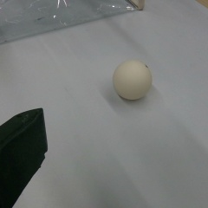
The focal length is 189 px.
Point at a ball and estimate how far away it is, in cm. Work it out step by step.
Pixel: (132, 80)
Edge pixels: (132, 60), (132, 100)
Apparent size = 100 - 60 = 40 px
Physical size ≈ 3.9 cm
Depth = focal length × physical size / apparent size = 189 × 3.9 / 40 = 18.4 cm
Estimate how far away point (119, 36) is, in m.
0.27
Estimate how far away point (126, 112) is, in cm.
19.1
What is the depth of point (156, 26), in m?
0.29
